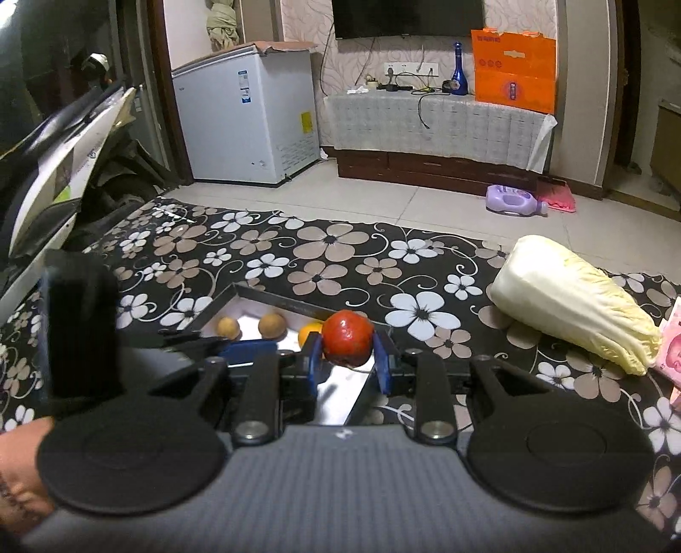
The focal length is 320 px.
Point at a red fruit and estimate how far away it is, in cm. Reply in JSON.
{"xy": [348, 343], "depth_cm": 13.1}
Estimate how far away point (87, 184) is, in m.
0.850
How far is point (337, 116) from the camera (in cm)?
165.0
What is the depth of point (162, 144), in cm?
198.2
